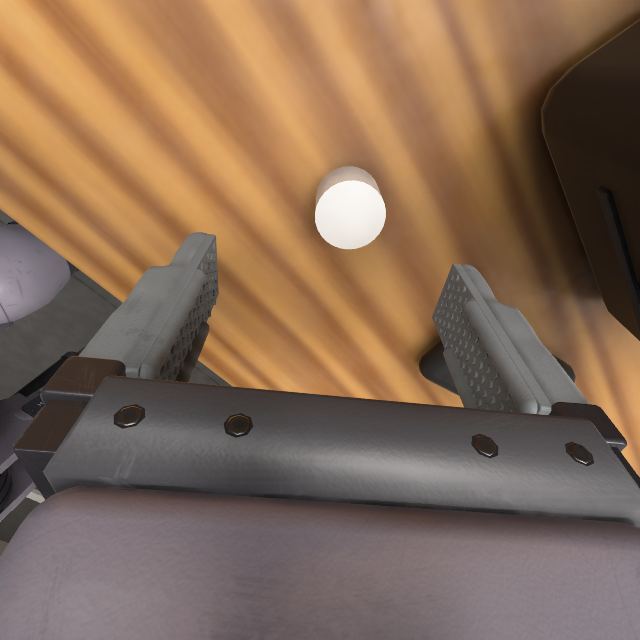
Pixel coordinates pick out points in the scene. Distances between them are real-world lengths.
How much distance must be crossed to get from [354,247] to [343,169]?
1.97 inches

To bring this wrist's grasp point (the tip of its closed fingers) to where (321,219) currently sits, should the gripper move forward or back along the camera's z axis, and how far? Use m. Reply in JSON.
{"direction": "forward", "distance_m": 0.073}

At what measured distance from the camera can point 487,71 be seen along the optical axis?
206 mm

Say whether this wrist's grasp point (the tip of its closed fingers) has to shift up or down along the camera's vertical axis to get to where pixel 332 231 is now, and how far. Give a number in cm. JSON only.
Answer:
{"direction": "up", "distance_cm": 3.8}

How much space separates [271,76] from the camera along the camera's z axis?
208 millimetres

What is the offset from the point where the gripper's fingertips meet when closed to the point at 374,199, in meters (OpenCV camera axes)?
(0.028, -0.055, 0.065)

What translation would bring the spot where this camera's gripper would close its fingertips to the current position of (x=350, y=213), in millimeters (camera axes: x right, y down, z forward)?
(14, -48, 68)

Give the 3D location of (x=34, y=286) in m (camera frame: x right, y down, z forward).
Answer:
(-0.371, -0.044, 0.470)

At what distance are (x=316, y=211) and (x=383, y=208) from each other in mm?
41

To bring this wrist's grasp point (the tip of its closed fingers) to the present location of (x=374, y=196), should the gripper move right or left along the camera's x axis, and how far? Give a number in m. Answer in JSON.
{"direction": "right", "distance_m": 0.028}

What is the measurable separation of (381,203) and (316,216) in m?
0.040

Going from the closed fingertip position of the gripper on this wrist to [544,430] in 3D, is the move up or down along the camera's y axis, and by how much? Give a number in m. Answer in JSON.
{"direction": "down", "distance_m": 0.038}

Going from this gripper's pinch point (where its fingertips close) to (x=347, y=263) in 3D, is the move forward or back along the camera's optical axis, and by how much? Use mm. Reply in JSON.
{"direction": "forward", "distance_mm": 128}

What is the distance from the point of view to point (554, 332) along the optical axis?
31.9 centimetres

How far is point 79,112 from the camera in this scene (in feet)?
0.723

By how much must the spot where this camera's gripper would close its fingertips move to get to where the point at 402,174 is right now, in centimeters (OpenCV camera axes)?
(5.0, -7.9, 8.8)

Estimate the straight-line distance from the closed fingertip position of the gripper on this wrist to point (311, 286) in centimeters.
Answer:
14.2

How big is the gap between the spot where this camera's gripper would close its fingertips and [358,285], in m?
0.142

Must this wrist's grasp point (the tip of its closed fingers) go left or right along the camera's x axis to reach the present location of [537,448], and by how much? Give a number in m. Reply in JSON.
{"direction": "right", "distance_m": 0.034}

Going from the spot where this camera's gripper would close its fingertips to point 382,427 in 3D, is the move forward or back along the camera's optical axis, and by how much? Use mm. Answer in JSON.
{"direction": "back", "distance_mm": 88}
